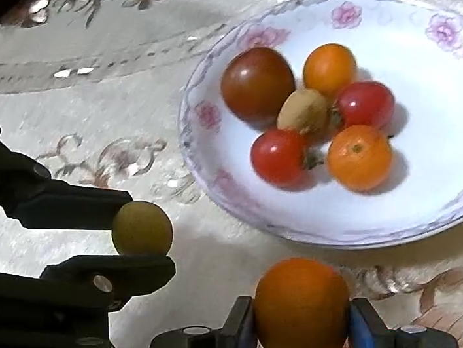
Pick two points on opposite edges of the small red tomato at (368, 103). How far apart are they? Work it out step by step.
Actual size ≈ 3.0 cm
Edges: (336, 103), (394, 104)
Size in the image = sqrt((394 - 336)^2 + (104 - 103)^2) = 58 px
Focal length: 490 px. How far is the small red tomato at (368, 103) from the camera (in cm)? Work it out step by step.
Distance from the camera = focal length * actual size / size in the image = 490 * 3.0 / 58 = 25.3 cm
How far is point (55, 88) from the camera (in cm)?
31.3
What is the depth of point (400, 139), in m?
0.250
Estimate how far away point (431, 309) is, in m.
0.204
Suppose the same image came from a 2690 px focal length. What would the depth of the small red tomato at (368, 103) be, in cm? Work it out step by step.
Distance from the camera = focal length * actual size / size in the image = 2690 * 3.0 / 58 = 139.1 cm
